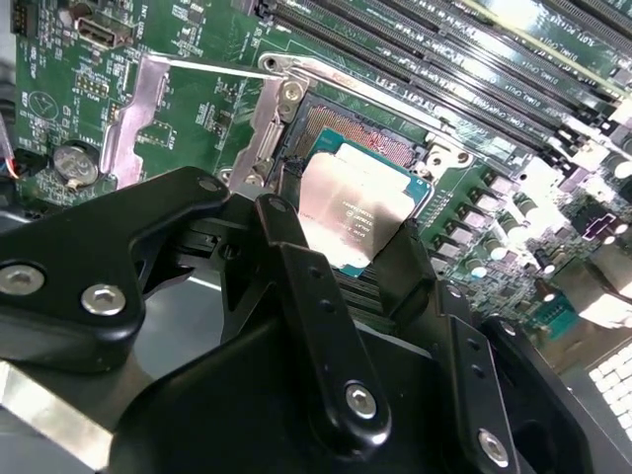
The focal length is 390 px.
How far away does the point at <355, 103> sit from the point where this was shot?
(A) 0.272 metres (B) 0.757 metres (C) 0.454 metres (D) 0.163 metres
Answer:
(D) 0.163 metres
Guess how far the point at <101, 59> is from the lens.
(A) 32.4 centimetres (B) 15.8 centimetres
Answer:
(B) 15.8 centimetres
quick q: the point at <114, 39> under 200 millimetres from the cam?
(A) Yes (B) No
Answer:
(A) Yes
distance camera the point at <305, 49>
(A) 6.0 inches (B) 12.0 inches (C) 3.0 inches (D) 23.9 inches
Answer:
(A) 6.0 inches
